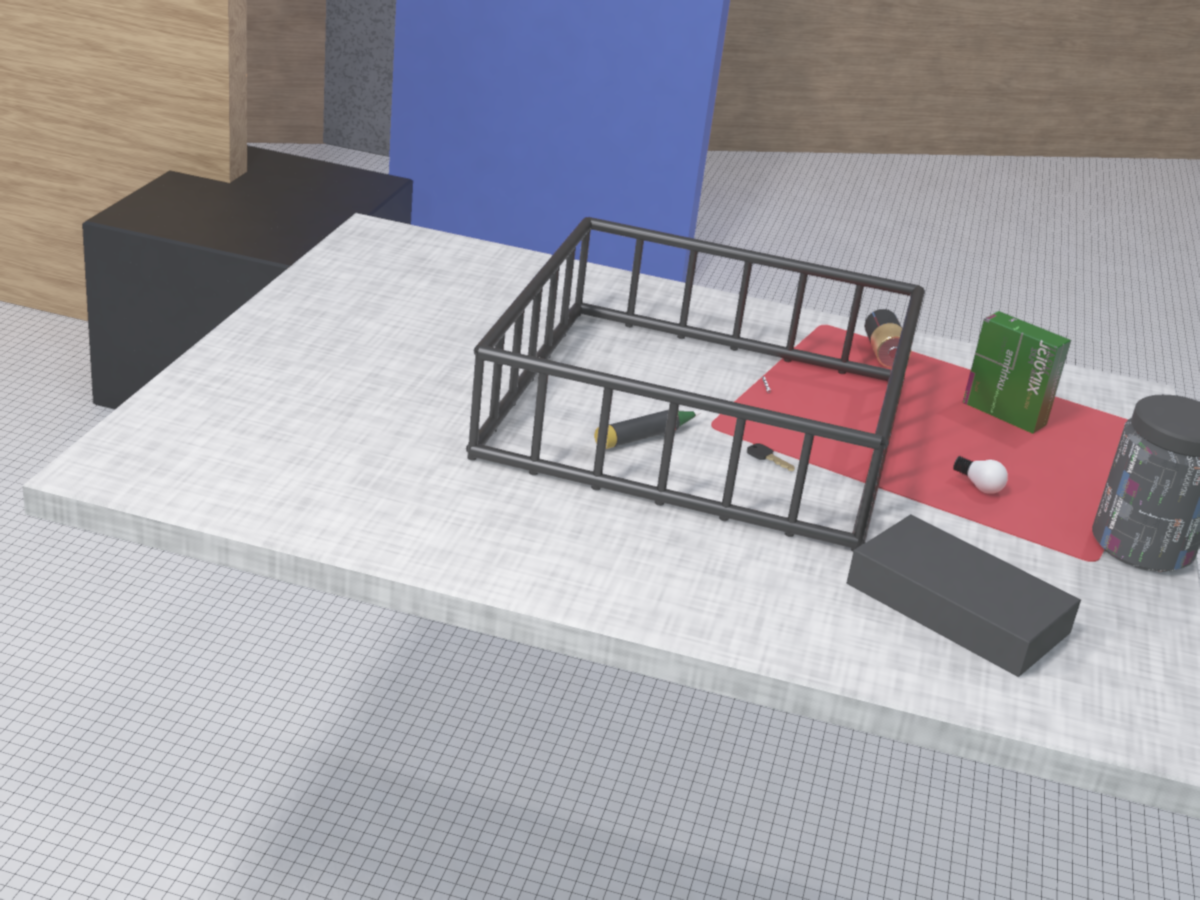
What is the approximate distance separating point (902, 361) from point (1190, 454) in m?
0.227

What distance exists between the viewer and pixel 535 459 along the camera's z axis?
1201 mm

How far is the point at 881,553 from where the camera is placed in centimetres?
111.2

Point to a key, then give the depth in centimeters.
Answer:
[767,453], 127.3 centimeters

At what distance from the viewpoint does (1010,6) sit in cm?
398.7

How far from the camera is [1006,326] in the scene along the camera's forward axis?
1347mm

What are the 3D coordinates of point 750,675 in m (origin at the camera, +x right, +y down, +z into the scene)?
(0.100, 0.150, 1.029)

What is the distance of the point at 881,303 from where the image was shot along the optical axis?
324.0 centimetres

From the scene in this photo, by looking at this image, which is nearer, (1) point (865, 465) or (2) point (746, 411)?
(2) point (746, 411)

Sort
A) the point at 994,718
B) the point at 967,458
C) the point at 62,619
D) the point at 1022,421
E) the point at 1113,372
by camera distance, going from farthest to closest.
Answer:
1. the point at 1113,372
2. the point at 62,619
3. the point at 1022,421
4. the point at 967,458
5. the point at 994,718

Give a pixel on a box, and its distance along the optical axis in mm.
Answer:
(964, 593), 1079 mm

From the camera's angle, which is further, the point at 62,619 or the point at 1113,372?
the point at 1113,372

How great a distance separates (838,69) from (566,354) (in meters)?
2.774

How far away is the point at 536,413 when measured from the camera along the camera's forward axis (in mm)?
1182

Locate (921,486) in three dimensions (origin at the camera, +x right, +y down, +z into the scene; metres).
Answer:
(0.262, 0.030, 1.261)

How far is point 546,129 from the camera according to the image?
302.7 centimetres

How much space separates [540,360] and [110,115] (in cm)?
166.8

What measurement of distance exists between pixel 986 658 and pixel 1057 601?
0.226 ft

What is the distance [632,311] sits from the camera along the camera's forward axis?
1.454m
